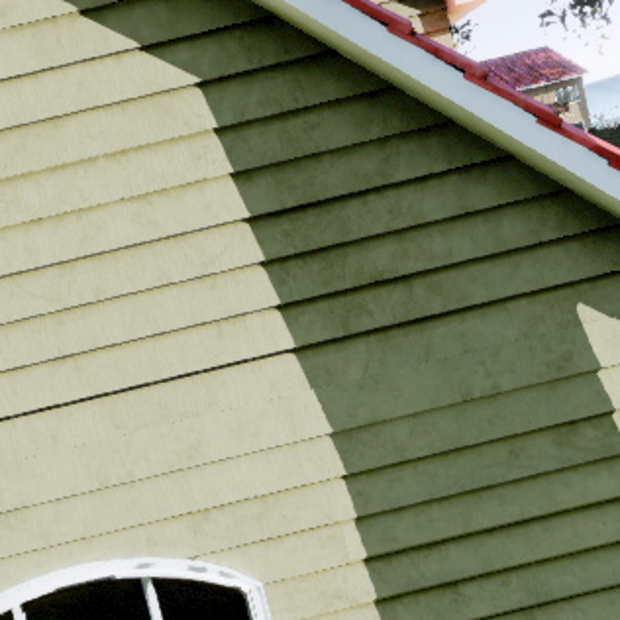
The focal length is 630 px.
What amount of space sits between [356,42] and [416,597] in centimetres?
304

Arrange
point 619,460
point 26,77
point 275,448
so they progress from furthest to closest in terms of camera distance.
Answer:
point 619,460 > point 275,448 > point 26,77

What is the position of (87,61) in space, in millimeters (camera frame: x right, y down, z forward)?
(-1170, -1305, 3035)

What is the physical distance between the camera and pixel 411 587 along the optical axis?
3834mm

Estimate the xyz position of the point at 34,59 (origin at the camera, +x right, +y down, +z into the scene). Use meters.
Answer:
(-1.44, -1.31, 2.99)

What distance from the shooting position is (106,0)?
2969 mm

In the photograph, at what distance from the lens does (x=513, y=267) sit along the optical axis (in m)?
3.55

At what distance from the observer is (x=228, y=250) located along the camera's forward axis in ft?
10.9

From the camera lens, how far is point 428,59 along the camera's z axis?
9.73ft

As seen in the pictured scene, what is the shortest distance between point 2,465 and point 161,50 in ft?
7.88

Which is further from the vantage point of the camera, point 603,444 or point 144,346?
point 603,444

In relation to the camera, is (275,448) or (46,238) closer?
(46,238)

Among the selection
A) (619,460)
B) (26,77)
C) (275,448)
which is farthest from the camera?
(619,460)

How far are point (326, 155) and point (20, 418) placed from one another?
2.19 meters

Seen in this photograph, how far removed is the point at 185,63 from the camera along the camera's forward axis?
3.10 meters

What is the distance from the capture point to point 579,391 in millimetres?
3730

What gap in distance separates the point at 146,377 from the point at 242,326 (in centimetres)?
59

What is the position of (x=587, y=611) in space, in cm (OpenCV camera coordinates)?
(153, 165, 401)

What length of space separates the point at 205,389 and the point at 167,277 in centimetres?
65

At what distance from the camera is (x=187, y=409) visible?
3480 mm

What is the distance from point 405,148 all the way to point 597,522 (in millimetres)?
2365

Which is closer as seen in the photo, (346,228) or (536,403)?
(346,228)

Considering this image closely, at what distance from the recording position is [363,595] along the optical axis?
3.81 meters
